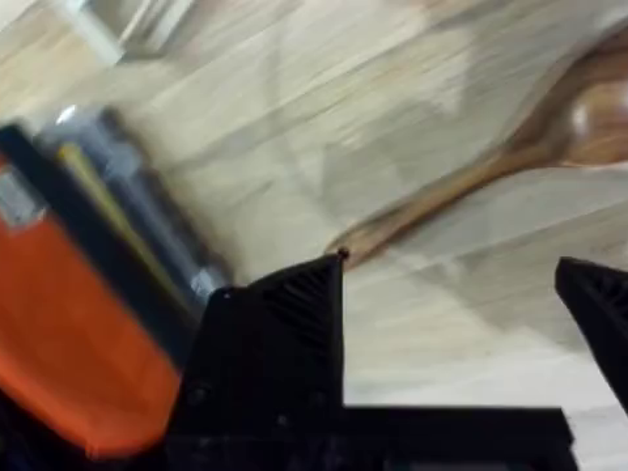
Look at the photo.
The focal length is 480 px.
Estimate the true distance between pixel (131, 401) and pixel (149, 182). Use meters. Roughly 0.153 meters
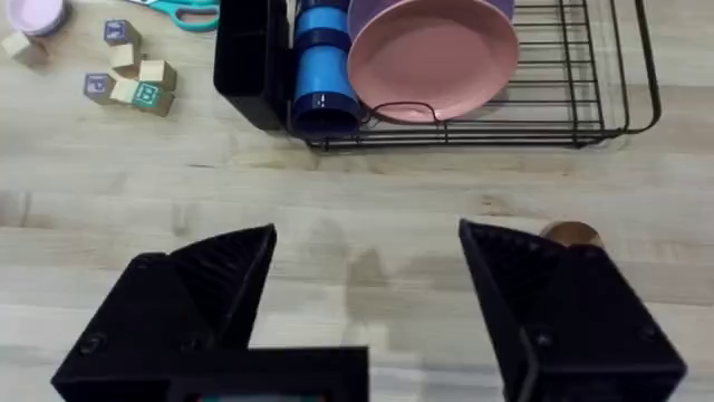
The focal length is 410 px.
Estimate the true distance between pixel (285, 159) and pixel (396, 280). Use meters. Roughly 0.205 meters
